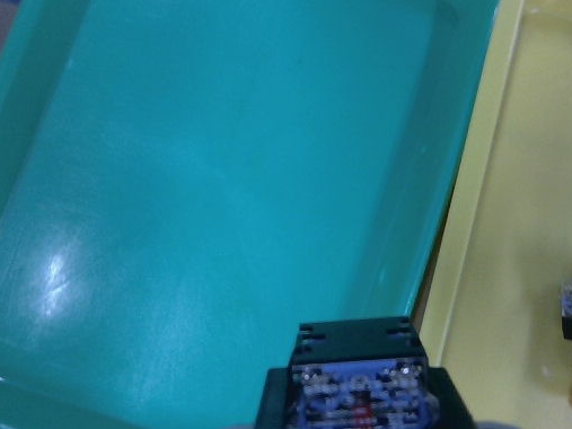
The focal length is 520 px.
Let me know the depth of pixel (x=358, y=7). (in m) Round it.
0.32 meters.

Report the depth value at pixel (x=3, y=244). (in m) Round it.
0.30 meters or so.

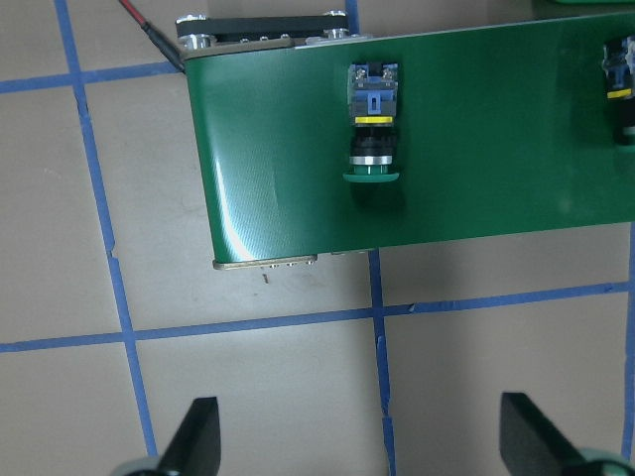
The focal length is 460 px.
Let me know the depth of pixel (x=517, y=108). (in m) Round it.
0.33 meters.

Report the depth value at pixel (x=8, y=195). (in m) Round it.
0.41 meters or so.

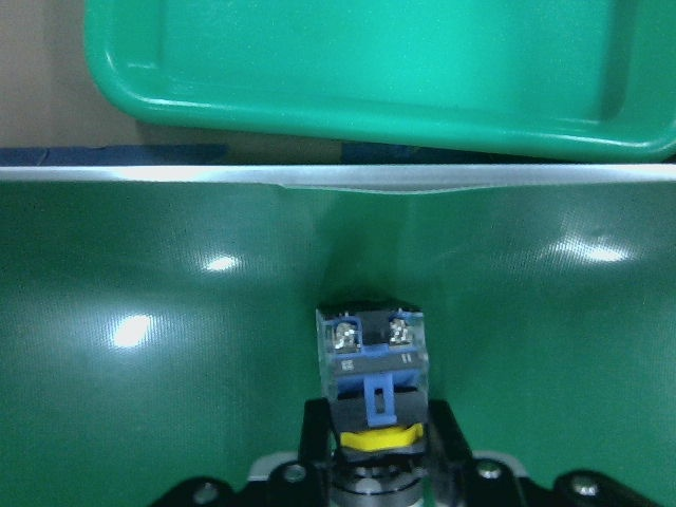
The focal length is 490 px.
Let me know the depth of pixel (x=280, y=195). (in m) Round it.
0.16 meters.

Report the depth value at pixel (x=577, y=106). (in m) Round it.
0.22 meters or so.

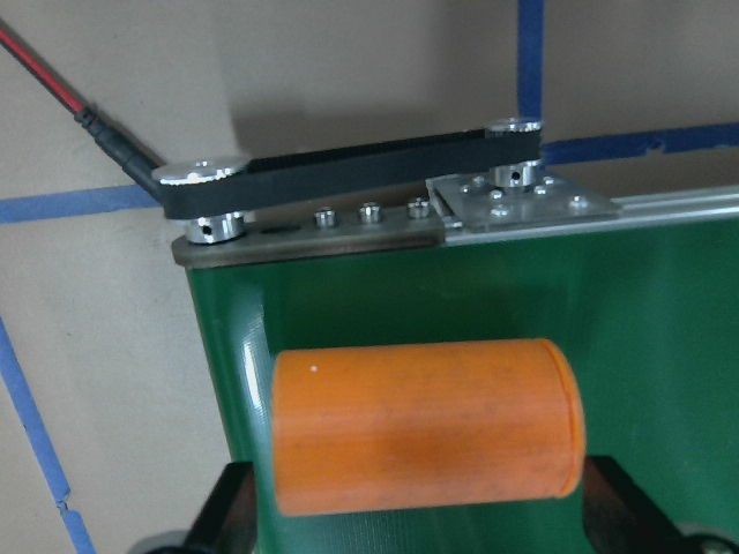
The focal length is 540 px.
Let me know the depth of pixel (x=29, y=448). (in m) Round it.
0.26 meters.

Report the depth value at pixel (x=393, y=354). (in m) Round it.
0.16 meters or so.

